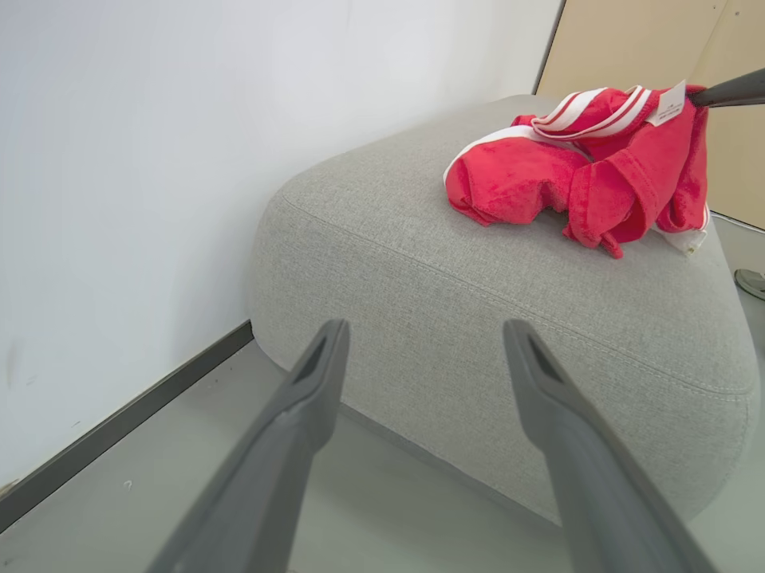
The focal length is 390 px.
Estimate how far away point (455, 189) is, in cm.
37.1
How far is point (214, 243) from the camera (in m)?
0.483
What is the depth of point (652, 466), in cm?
31.0
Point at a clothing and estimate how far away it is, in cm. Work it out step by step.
Location: (585, 168)
Edges: (443, 183), (706, 167)
Size in the image = sqrt((706 - 443)^2 + (183 - 167)^2) = 263 px
Physical size ≈ 23.4 cm
Distance = focal length * physical size / size in the image = 390 * 23.4 / 263 = 34.7 cm
